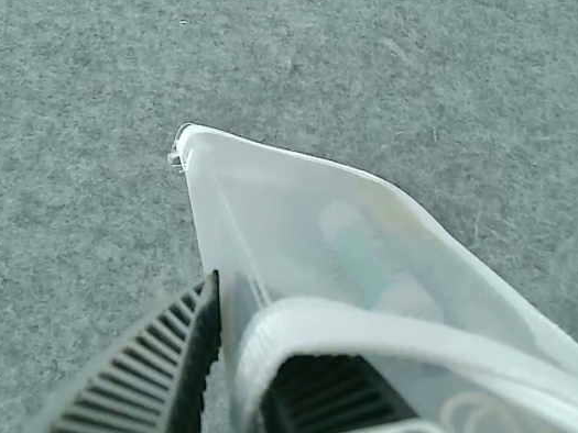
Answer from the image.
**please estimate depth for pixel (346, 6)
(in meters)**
0.335 m

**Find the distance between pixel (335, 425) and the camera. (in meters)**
0.088 m

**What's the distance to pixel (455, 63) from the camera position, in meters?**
0.329 m

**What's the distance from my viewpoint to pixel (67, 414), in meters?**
0.086 m

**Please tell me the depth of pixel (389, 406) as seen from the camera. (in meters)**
0.091 m

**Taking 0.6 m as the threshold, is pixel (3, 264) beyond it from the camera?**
nope

